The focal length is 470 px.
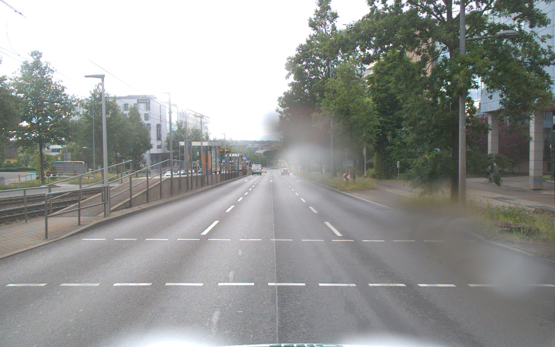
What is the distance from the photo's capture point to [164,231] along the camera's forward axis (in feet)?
38.6

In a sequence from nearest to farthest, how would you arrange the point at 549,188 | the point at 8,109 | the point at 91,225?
1. the point at 91,225
2. the point at 549,188
3. the point at 8,109

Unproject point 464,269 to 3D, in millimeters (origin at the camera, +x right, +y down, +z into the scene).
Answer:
(2912, 1509, 7464)

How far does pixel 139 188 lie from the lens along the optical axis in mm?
20189

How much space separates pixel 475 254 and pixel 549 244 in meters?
2.50

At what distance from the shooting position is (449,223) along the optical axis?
13031mm

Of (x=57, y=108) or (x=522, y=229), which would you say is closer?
(x=522, y=229)

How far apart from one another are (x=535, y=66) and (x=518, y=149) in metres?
41.8

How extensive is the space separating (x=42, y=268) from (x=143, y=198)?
11.8 m

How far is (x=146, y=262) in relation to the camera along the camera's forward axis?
25.8 feet

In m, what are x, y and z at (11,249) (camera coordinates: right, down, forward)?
(-5.24, 1.45, 9.05)

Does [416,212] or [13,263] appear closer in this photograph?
[13,263]

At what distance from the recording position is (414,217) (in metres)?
15.8

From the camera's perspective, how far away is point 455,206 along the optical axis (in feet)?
54.2

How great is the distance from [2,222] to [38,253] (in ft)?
23.1

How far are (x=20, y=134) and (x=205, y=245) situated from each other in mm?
48144

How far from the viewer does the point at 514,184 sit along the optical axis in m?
39.1

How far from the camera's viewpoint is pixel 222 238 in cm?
1058

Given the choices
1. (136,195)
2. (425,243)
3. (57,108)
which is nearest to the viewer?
(425,243)

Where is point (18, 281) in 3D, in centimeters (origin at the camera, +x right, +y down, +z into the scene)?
(-368, 147, 650)

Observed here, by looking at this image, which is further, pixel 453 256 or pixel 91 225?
pixel 91 225

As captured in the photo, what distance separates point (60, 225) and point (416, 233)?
9166 mm

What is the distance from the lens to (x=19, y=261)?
7.96m
